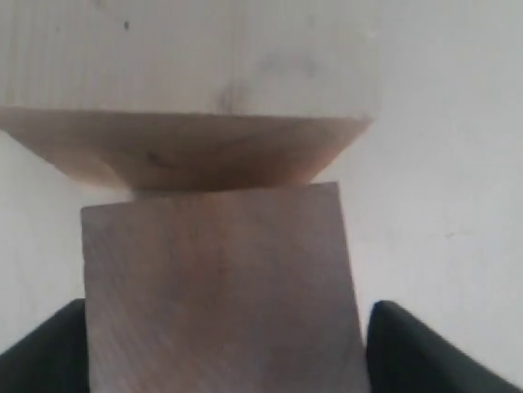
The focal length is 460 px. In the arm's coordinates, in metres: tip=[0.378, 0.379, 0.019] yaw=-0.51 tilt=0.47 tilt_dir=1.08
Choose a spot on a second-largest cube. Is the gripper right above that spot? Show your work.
Second-largest cube: pixel (220, 318)
Spot straight below the gripper: (230, 326)
Offset right in the image ≈ -0.003 m
Offset up in the image ≈ 0.005 m
Image right, in the arm's axes = (cos(yaw), sin(yaw)) = (cos(-0.51), sin(-0.51)) = (0.873, -0.488)
Image up, in the arm's axes = (-sin(yaw), cos(yaw)) = (0.488, 0.873)
Move = offset right × image right + offset up × image up = -0.003 × (0.873, -0.488) + 0.005 × (0.488, 0.873) = (0.000, 0.006) m
Goal = tip + move = (0.378, 0.379) + (0.000, 0.006) = (0.378, 0.385) m
Length of the move = √(0.000² + 0.006²) = 0.006 m
Lined up (within 0.02 m)? 0.006 < 0.02, so yes
